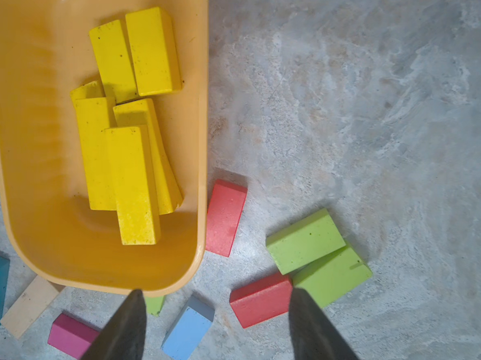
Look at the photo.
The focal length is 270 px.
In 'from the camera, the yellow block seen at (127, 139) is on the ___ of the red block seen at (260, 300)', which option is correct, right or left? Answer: Left.
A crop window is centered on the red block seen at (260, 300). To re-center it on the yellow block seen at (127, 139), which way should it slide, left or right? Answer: Left.
